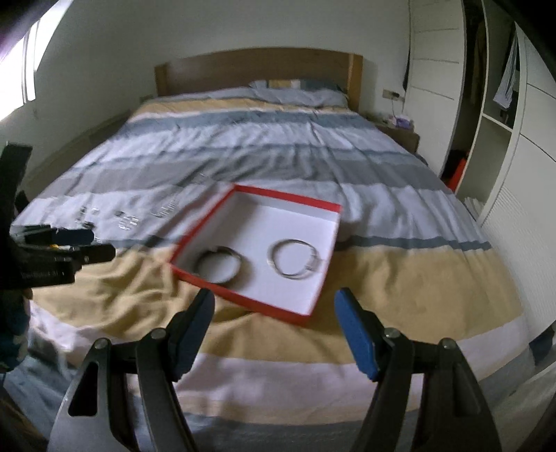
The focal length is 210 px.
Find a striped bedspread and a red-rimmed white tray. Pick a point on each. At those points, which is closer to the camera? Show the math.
Striped bedspread: pixel (267, 383), depth ~ 18.0 cm
Red-rimmed white tray: pixel (252, 218), depth ~ 38.0 cm
Comparison: 18.0 < 38.0
Closer: striped bedspread
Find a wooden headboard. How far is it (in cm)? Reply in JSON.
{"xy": [230, 68], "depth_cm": 137.2}
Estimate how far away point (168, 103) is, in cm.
123.9
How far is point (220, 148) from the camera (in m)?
0.649
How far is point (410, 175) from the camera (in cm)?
50.6
